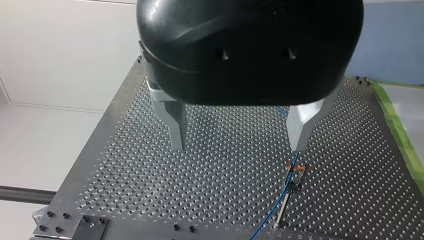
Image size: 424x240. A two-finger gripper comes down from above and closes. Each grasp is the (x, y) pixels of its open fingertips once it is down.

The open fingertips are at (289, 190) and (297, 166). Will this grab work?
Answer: Yes

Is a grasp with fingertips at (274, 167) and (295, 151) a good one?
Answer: No

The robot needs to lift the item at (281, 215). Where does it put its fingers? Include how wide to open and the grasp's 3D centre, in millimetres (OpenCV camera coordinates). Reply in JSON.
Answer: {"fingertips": [[279, 164], [310, 192]], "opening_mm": 72, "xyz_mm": [136, 84, 525]}

